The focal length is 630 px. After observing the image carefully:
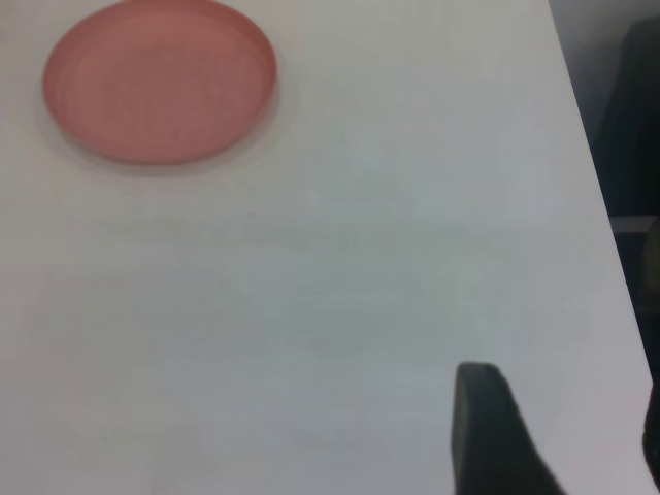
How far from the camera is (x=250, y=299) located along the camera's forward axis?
471mm

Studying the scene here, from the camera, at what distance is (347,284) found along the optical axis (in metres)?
0.48

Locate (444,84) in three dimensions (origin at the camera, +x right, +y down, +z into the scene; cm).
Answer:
(11.3, -15.9, 59.3)

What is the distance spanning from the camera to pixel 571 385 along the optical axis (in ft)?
1.46

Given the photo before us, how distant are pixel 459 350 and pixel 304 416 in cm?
12.2

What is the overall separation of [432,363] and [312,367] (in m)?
0.09

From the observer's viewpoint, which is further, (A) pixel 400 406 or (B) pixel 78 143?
(B) pixel 78 143

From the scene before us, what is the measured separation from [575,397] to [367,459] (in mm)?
153

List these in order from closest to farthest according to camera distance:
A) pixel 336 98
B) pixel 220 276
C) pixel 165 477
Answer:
pixel 165 477
pixel 220 276
pixel 336 98

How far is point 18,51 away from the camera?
1.950 feet

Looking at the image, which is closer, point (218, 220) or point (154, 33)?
point (218, 220)

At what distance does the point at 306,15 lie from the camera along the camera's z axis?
25.02 inches

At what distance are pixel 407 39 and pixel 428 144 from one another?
5.30 inches

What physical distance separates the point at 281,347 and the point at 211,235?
0.11 m

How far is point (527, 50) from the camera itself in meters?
0.62

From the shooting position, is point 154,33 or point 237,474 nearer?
point 237,474

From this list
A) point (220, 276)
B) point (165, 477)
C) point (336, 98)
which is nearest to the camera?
point (165, 477)

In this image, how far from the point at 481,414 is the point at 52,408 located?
1.280 ft

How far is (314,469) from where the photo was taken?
0.41 meters

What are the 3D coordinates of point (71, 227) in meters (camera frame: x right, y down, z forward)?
(-0.199, -0.020, 0.498)

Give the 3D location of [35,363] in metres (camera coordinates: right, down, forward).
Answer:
(-0.200, 0.077, 0.439)

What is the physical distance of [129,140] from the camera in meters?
0.54

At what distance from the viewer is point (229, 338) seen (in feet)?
1.49
